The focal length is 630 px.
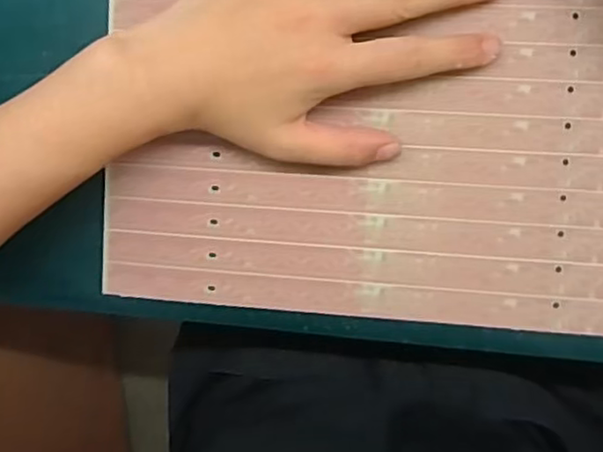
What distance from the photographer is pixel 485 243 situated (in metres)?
0.315

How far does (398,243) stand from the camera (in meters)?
0.318

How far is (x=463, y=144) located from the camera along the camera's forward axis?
0.307 m

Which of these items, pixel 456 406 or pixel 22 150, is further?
pixel 456 406

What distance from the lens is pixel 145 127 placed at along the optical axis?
11.01 inches

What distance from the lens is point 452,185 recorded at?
0.311 meters

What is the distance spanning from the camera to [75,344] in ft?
2.998

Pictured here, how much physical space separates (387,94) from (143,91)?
117 mm

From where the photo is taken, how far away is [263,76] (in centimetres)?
26.8

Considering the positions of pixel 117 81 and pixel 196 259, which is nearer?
pixel 117 81

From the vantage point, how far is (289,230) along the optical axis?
0.322 m

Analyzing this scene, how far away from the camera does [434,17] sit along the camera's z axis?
292mm

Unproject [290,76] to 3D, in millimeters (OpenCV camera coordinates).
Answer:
(-5, -66, 270)

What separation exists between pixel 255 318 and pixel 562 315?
0.150 meters

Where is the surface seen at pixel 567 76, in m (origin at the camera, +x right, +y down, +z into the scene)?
(0.124, -0.072, 0.295)

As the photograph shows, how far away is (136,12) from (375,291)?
18.4 cm

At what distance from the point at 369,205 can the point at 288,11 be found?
0.104 m

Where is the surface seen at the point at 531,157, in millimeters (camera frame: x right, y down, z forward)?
(109, -34, 305)

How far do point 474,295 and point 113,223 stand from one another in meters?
0.185

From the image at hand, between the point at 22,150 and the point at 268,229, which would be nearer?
the point at 22,150

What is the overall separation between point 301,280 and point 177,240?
6.7 cm

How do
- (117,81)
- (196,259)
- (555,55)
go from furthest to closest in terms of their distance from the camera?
(196,259) → (555,55) → (117,81)

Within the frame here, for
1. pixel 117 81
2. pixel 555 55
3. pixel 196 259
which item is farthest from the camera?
pixel 196 259
